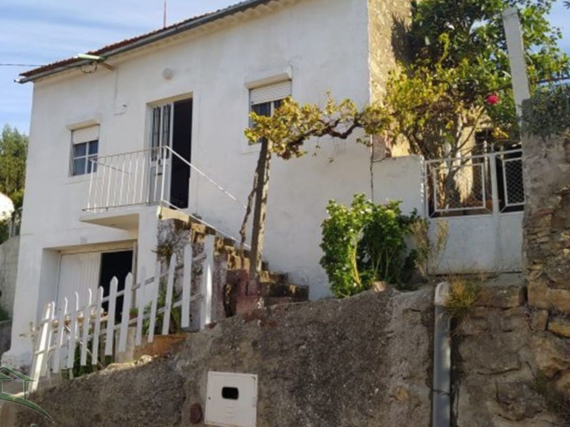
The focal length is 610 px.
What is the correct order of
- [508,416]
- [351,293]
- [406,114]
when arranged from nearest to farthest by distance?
[508,416] → [351,293] → [406,114]

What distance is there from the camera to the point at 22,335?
7759 mm

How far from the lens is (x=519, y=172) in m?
7.69

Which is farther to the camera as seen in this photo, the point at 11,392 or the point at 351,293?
the point at 11,392

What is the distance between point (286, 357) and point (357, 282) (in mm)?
1977

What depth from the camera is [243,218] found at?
31.7 ft

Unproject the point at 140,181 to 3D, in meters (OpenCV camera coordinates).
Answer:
(-2.60, -0.57, 10.95)

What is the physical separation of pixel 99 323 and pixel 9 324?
21.9 feet

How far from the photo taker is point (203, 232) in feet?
28.6

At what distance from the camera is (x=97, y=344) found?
6758 mm

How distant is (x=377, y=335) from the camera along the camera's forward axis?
4.81 m

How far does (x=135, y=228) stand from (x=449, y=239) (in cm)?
562

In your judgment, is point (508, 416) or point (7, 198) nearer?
point (508, 416)

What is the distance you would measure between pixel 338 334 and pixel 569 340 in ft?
5.59

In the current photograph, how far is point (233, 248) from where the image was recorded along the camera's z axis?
8.51 meters

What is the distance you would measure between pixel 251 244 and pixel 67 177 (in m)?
6.04

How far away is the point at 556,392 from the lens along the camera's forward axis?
4.03 meters

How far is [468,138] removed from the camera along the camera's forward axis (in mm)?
9324

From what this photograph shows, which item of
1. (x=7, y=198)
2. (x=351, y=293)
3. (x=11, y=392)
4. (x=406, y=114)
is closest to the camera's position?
(x=351, y=293)

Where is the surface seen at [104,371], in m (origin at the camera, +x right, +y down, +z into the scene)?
(-1.85, 1.62, 6.22)

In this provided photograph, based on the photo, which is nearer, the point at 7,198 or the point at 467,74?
the point at 467,74

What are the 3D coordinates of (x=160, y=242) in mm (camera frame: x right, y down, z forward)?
(-1717, 405, 8366)

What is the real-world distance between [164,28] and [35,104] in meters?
3.92
